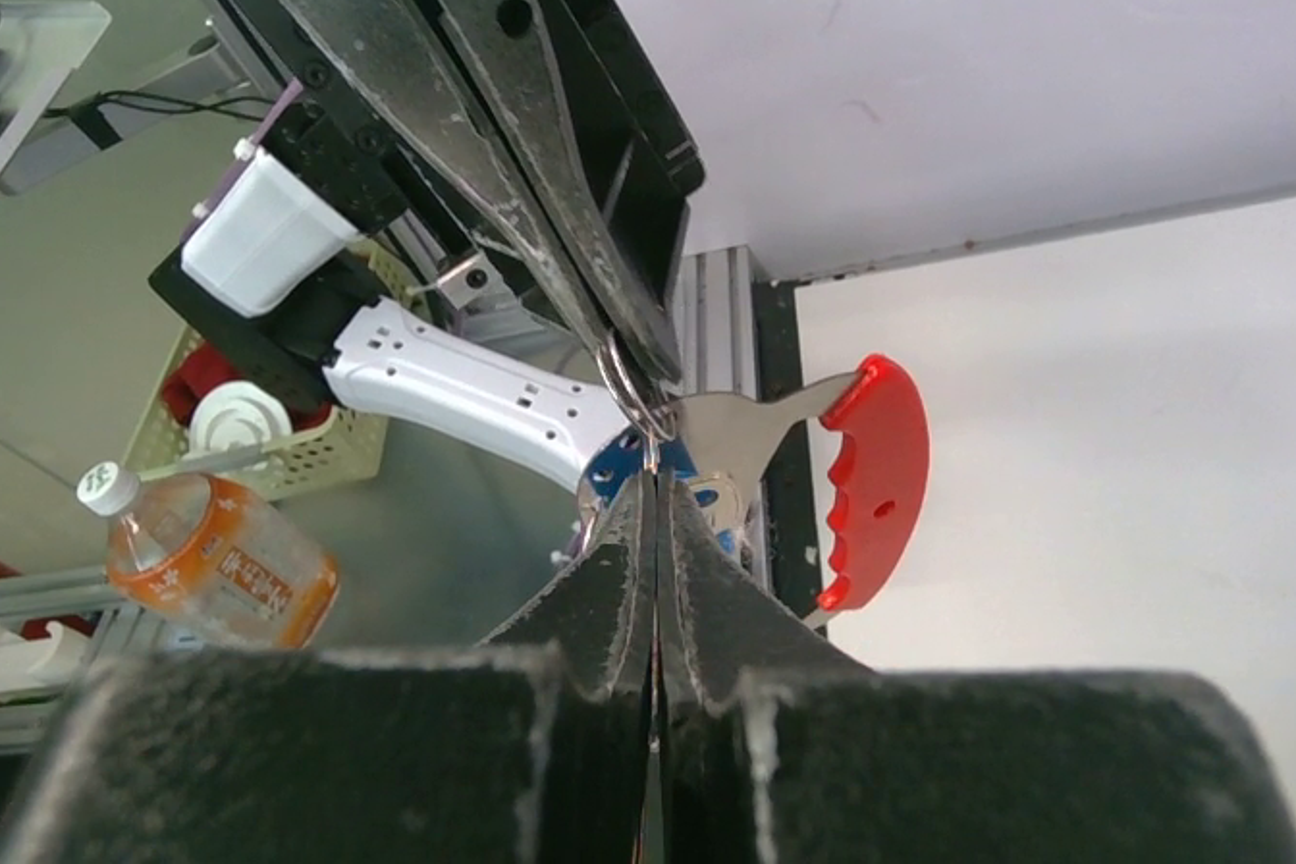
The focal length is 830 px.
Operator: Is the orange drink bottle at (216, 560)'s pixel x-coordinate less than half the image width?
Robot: yes
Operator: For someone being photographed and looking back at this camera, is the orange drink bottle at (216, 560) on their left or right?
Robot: right
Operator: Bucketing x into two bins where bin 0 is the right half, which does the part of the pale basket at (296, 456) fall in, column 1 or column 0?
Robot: column 1
